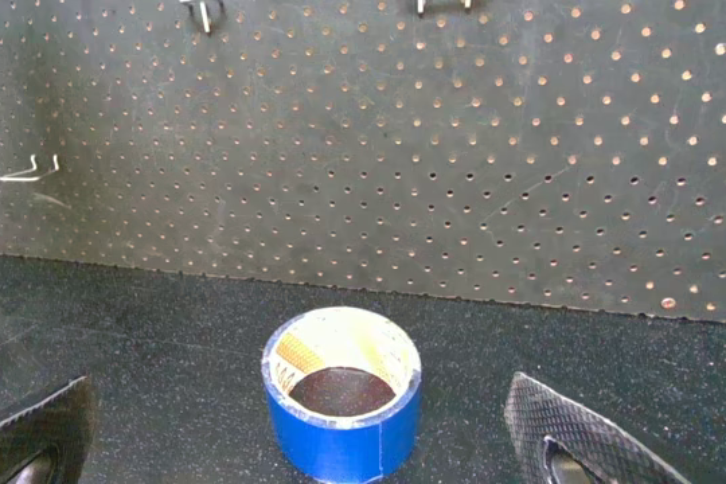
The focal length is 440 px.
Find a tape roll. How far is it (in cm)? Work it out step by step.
Location: (347, 449)
Endpoints: (268, 394), (420, 394)
Size in pixels = 420 - 268 = 152 px
Actual size: about 8.1 cm
Depth = focal length * actual size / size in pixels = 440 * 8.1 / 152 = 23.4 cm
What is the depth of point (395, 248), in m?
0.365
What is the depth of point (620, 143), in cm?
29.1
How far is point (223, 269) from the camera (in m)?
0.422
